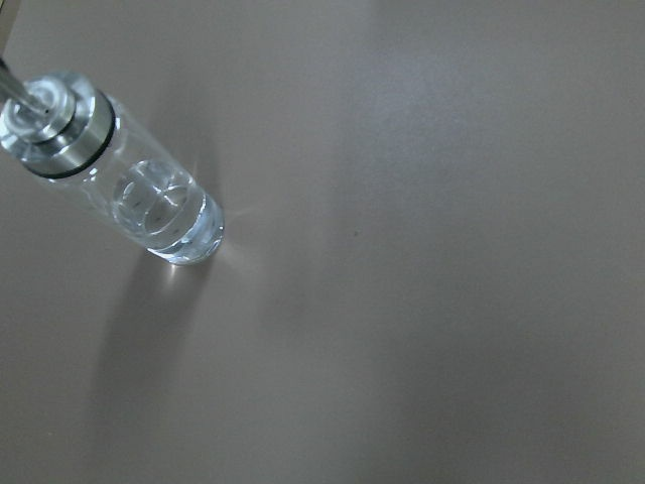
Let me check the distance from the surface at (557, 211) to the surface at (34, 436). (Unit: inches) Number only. 16.3
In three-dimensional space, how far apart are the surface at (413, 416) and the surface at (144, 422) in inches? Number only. 7.4
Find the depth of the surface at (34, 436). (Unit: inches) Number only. 13.3
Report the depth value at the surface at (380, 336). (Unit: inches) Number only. 12.9
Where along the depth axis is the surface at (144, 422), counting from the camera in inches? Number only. 13.0
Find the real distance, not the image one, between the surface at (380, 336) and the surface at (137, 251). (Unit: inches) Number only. 7.9
